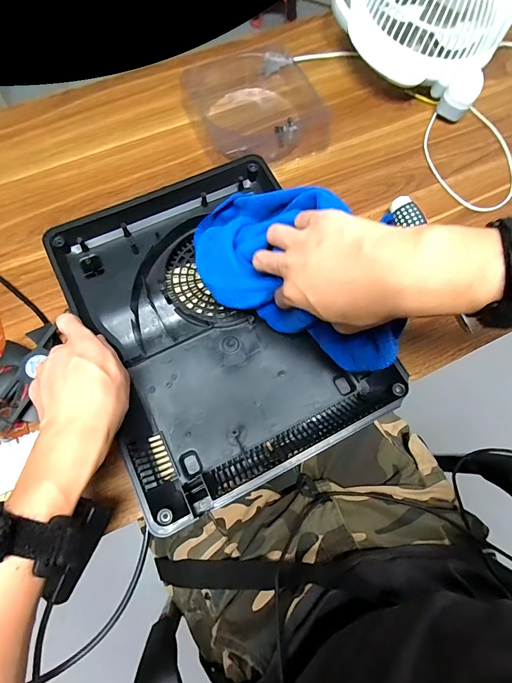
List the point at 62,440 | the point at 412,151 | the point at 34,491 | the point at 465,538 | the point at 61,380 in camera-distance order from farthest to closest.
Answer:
1. the point at 412,151
2. the point at 465,538
3. the point at 61,380
4. the point at 62,440
5. the point at 34,491

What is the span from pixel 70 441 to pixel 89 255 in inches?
9.60

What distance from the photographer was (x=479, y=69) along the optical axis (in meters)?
0.54

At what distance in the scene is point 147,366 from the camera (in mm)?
404

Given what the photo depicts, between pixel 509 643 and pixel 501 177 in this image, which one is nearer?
pixel 509 643

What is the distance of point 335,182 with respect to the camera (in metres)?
0.54

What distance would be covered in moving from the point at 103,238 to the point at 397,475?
51.0cm

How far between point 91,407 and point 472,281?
0.28 metres

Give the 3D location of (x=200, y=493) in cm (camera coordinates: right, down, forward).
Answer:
(-5.0, 13.8, 33.8)

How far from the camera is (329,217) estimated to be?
278 mm

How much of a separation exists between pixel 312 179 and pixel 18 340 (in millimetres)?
434

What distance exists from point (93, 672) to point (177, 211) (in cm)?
59.9

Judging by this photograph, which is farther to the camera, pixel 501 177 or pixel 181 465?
pixel 501 177

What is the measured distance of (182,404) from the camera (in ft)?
1.27

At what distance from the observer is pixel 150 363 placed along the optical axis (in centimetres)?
40.6

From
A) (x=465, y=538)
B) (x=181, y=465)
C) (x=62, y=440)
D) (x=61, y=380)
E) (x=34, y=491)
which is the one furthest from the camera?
(x=465, y=538)

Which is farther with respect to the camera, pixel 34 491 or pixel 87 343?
pixel 87 343

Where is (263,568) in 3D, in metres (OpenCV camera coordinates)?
(0.010, 0.300, 0.490)

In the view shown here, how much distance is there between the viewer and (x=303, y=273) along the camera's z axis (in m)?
0.28

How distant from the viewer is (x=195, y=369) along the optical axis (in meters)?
0.40

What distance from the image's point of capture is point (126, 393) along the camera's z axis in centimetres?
32.6

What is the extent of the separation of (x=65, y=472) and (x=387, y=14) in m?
0.69

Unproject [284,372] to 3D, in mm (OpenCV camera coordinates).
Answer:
(30, 33, 399)
